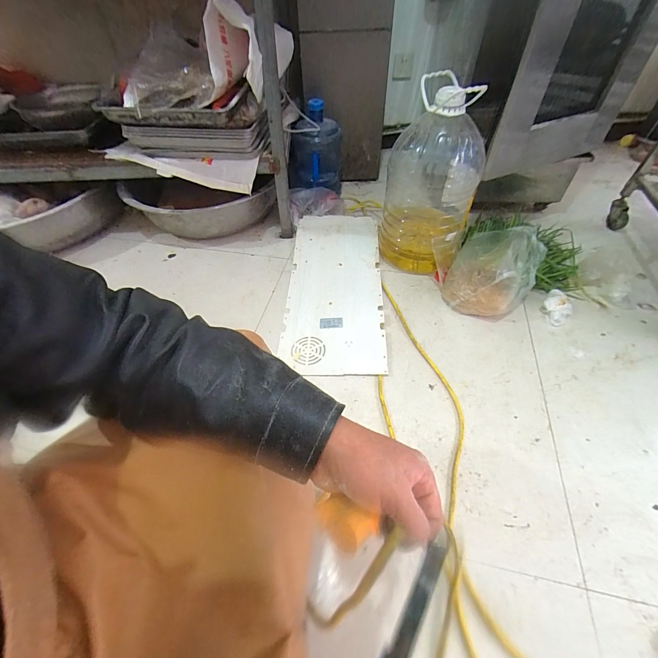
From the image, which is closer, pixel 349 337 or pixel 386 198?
pixel 349 337

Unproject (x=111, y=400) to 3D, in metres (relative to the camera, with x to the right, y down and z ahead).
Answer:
(-0.189, 0.062, 0.283)

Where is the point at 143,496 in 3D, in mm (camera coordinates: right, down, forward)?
(-186, 168, 326)

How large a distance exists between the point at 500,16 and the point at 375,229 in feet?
2.183

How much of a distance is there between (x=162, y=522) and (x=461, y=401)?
2.339 feet

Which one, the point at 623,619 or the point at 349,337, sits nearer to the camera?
the point at 623,619

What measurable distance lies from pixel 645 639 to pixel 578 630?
99mm

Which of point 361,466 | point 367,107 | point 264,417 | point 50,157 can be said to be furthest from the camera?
point 367,107

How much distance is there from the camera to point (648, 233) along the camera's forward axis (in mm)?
1152

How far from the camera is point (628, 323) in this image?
0.924m

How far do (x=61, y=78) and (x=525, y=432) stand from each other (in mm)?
2141

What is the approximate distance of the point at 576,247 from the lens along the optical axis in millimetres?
1121

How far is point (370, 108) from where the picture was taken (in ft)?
4.837

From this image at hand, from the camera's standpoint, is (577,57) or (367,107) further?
(367,107)

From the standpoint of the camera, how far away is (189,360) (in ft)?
0.949

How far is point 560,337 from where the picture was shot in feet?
3.025

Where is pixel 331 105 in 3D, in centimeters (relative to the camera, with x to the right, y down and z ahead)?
(1.1, -98.4, 142.9)

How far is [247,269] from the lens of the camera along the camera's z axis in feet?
4.090

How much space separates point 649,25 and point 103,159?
5.086 feet

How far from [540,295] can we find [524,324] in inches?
5.01

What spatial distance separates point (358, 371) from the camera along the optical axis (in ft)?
2.989

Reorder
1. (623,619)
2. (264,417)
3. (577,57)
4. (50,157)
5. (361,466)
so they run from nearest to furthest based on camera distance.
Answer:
(361,466)
(264,417)
(623,619)
(577,57)
(50,157)

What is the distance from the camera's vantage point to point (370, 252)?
47.71 inches
